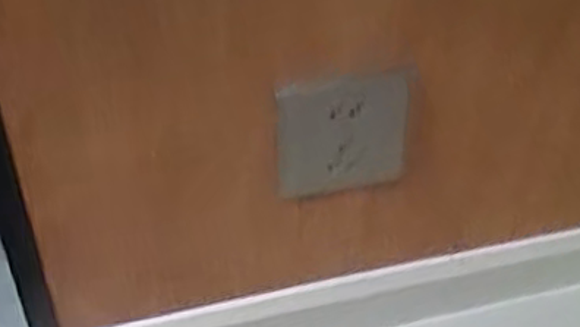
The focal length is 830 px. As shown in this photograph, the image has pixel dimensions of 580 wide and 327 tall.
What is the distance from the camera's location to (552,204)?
25.08 inches

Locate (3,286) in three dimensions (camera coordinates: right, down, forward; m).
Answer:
(-0.536, 0.230, 1.609)

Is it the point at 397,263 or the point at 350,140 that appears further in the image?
the point at 397,263

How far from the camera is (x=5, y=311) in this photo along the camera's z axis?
1598 millimetres

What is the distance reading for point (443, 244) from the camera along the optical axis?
2.084ft

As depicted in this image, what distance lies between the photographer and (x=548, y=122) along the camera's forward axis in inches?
23.05

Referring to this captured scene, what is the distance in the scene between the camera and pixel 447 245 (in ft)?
2.093

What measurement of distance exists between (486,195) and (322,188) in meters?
0.144

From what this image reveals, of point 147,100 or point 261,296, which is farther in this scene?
point 261,296

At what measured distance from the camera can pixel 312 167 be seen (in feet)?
1.757

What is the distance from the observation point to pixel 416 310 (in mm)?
629

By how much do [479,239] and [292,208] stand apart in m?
0.168

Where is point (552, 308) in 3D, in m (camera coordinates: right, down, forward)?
(0.203, 0.112, 0.634)

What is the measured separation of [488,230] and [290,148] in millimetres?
201

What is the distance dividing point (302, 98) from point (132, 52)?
0.339 feet

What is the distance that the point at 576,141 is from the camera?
605 millimetres

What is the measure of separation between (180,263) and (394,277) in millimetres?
157

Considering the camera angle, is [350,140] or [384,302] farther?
[384,302]

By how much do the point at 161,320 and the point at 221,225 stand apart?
0.078 metres

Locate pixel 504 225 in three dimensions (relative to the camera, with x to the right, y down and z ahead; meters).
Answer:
(0.167, 0.048, 0.641)

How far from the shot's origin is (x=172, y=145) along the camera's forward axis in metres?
0.524
